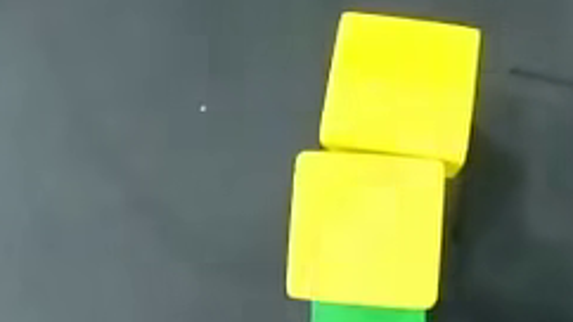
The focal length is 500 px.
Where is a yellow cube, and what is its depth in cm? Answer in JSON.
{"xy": [403, 81], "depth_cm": 10.1}
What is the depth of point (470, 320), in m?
0.18
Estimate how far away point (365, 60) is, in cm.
10.2
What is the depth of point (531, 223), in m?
0.18
